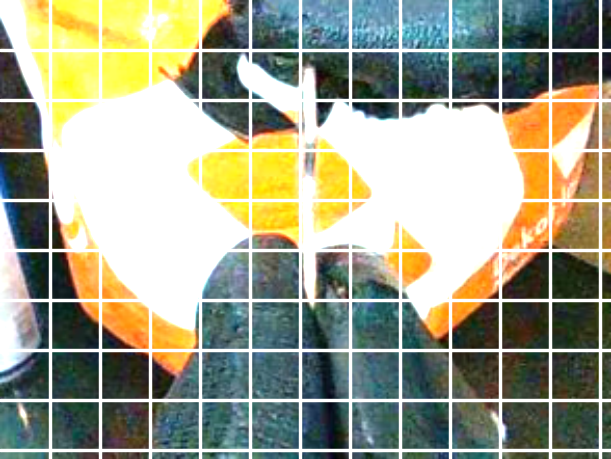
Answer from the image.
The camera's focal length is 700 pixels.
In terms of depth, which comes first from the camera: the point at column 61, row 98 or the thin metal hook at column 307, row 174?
thin metal hook at column 307, row 174
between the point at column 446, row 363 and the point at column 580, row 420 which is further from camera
point at column 580, row 420
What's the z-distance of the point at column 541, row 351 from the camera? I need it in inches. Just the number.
16.3
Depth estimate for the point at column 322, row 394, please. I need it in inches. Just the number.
2.7
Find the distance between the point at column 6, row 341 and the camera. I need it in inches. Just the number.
14.4
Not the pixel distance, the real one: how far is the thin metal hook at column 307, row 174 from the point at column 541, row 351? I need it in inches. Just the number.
13.7
